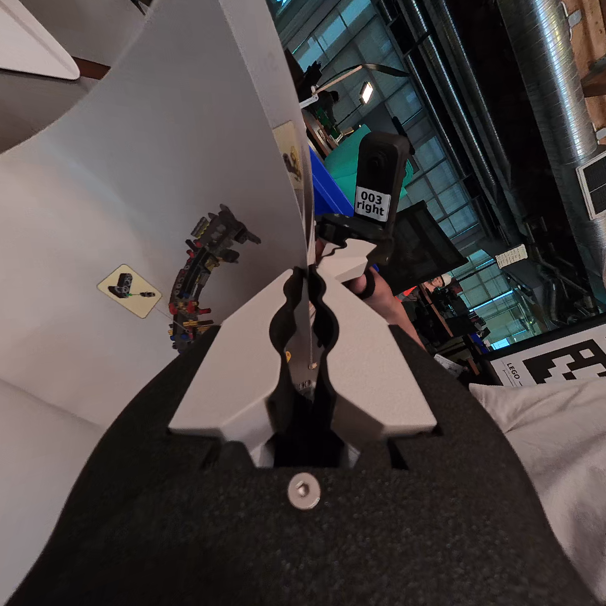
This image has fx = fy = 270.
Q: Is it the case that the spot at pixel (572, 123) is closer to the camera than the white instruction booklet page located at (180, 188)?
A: No.
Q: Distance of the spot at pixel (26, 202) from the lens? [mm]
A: 156 mm.
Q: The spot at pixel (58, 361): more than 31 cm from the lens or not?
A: No.
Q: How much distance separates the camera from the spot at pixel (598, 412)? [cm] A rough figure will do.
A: 35 cm.
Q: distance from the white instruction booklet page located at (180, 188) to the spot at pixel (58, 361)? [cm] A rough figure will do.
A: 11 cm.
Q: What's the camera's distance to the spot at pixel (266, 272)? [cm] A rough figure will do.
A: 17 cm.
